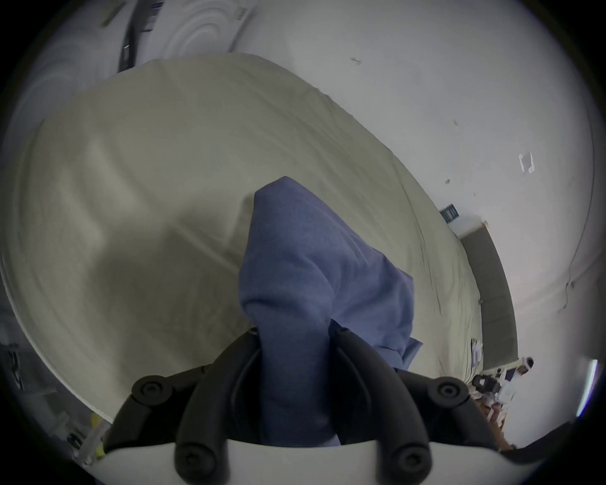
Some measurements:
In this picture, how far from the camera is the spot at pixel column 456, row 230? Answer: 47.3 inches
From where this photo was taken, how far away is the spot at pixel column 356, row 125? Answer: 27.0 inches
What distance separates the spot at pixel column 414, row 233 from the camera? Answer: 17.5 inches
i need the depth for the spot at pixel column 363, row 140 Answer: 23.2 inches
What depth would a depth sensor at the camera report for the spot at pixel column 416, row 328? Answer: 10.7 inches
